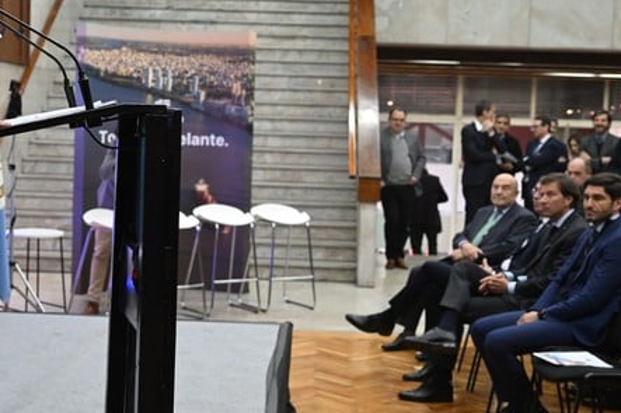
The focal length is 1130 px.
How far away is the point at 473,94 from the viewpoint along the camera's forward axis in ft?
48.5

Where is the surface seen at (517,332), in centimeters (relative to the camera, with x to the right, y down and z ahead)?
(95, 58, 522)

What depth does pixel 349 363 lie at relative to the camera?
6.75 meters

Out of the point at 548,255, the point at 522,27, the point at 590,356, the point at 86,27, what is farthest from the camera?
the point at 522,27

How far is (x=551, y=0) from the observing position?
1281cm

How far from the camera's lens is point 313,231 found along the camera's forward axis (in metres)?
10.1

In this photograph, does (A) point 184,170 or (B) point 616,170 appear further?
(B) point 616,170

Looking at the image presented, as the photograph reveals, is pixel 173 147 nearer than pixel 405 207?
Yes

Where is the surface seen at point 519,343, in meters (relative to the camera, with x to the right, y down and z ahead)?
(0.95, 0.63, 5.19)

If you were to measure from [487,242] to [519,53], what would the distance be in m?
7.15

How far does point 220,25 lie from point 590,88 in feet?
17.9

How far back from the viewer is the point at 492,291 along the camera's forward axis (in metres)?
6.25

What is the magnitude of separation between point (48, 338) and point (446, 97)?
34.7 ft

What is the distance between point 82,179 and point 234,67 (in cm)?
130

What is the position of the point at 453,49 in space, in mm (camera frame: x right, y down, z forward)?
(1720, -1892, 13683)

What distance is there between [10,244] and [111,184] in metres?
0.80

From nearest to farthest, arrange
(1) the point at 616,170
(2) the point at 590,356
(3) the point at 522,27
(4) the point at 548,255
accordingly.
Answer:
(2) the point at 590,356 → (4) the point at 548,255 → (1) the point at 616,170 → (3) the point at 522,27

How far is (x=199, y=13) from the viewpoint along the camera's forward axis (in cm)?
1197

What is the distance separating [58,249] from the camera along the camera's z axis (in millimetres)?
9607

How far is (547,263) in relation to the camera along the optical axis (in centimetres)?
603

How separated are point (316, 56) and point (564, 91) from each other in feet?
15.1

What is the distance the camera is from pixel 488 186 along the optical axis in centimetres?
1092

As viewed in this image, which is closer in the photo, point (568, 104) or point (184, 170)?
point (184, 170)
